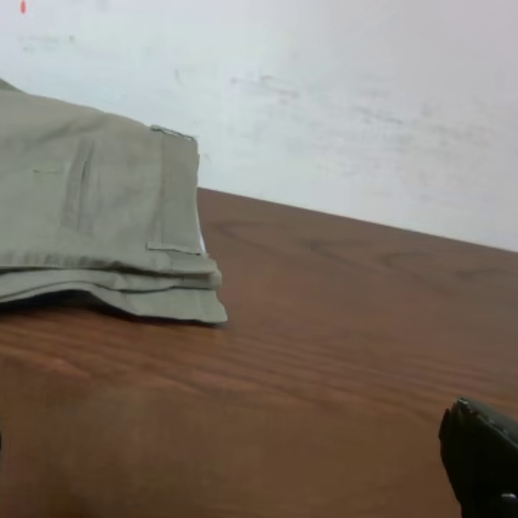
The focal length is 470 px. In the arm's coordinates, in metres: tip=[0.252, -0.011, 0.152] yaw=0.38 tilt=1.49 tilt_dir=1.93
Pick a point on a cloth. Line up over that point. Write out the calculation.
Cloth: pixel (19, 199)
Going straight down, the gripper lands: below the image
Error right in the image ≈ -0.132 m
Error up in the image ≈ 0.260 m
Image right, in the arm's axes = (cos(yaw), sin(yaw)) = (cos(0.38), sin(0.38)) = (0.929, 0.371)
Image up, in the arm's axes = (-sin(yaw), cos(yaw)) = (-0.371, 0.929)
Move = error right · image right + error up · image up = -0.132 · (0.929, 0.371) + 0.260 · (-0.371, 0.929) = (-0.219, 0.193) m
Goal = tip + move = (0.252, -0.011) + (-0.219, 0.193) = (0.033, 0.182) m
Distance to move = √((-0.219)² + 0.193²) = 0.292 m
Lined up before moving (within 0.02 m)? 0.292 ≥ 0.02, so no
